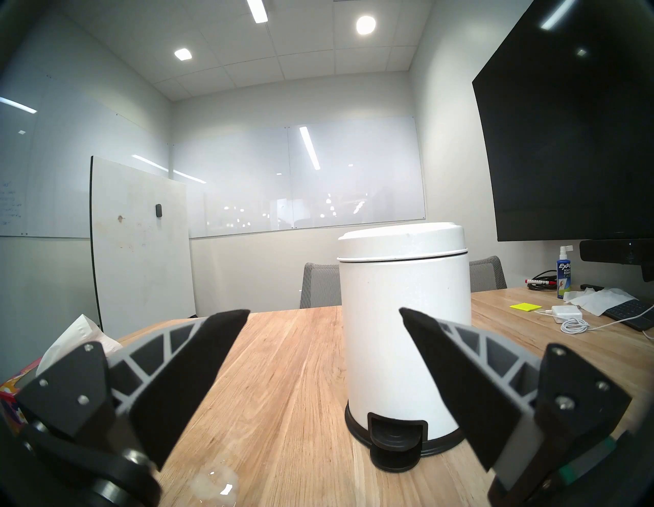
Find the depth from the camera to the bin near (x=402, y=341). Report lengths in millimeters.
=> 257 mm.
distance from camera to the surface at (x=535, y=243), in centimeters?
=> Its depth is about 114.1 cm.
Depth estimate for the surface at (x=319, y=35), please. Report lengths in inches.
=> Estimated at 86.2 in.
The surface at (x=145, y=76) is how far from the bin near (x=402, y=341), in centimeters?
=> Close to 366.2 cm.
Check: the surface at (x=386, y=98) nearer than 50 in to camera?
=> no
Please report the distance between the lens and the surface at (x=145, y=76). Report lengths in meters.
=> Its depth is about 2.387 m.
